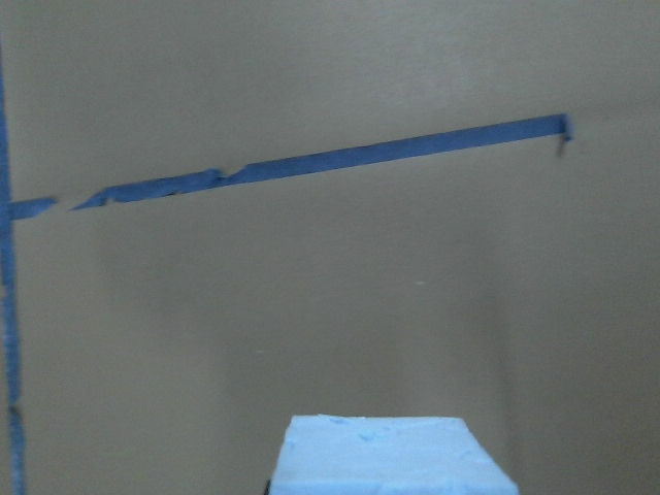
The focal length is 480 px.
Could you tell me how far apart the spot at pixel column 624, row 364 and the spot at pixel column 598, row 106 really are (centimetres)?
~13.1 centimeters
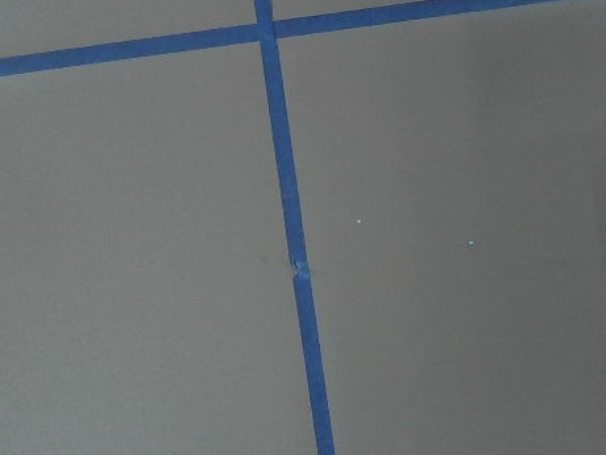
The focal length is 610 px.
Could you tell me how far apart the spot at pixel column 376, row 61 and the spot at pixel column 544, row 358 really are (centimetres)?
~19.9 centimeters
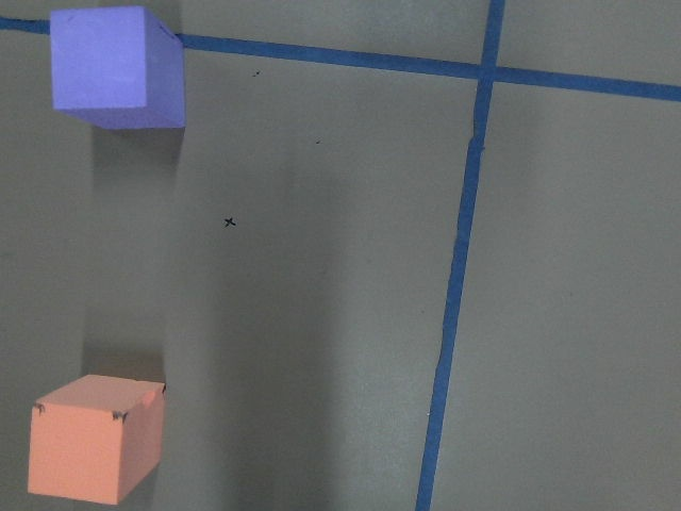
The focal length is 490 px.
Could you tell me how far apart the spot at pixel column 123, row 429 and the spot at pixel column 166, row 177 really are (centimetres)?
~17.2 centimeters
